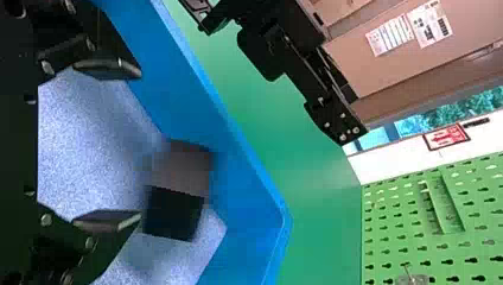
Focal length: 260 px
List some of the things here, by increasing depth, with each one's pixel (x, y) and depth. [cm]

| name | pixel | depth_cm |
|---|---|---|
| blue plastic bin | [174, 89] | 29.7 |
| green pegboard | [445, 222] | 75.8 |
| red and white sign | [438, 139] | 122.1 |
| cardboard box | [476, 25] | 166.9 |

